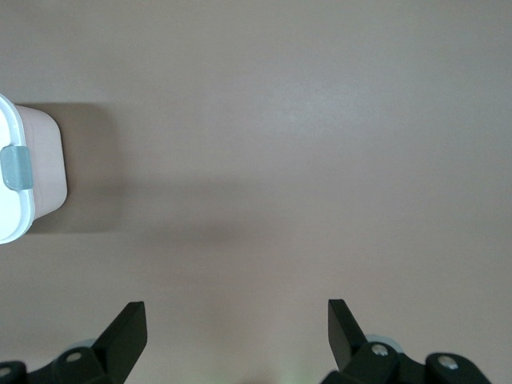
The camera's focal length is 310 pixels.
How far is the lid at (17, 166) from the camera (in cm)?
48.0
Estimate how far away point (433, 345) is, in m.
0.660
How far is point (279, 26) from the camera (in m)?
0.555
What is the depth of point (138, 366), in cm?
68.5
